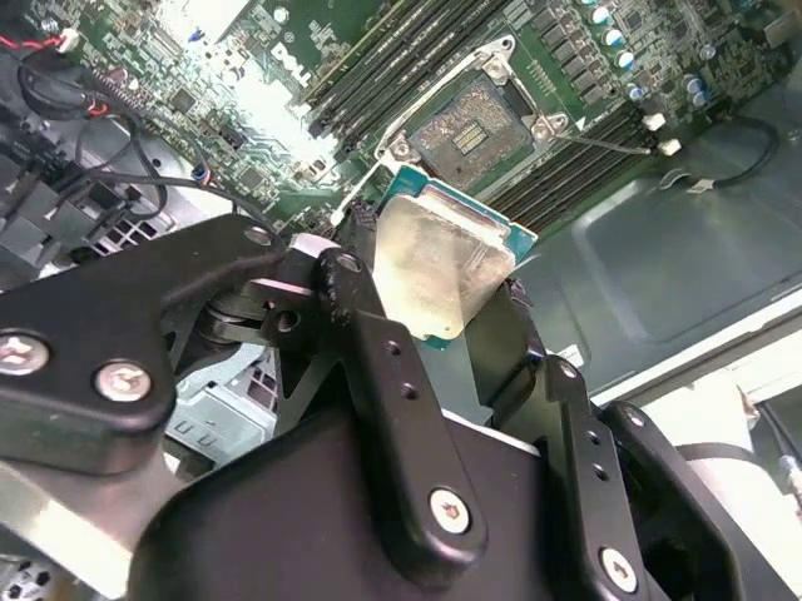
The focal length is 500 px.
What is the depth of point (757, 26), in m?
0.252
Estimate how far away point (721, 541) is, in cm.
8.4
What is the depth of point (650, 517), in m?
0.096
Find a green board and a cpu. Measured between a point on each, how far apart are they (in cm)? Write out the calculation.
Green board: pixel (291, 89), depth: about 28.9 cm
Cpu: pixel (437, 266), depth: about 14.4 cm
Difference in the image plane: about 13.5 cm
Depth difference = 28.9 - 14.4 = 14.5 cm
Distance = sqrt(difference in the image plane^2 + depth difference^2) = sqrt(13.5^2 + 14.5^2) = 19.8 cm
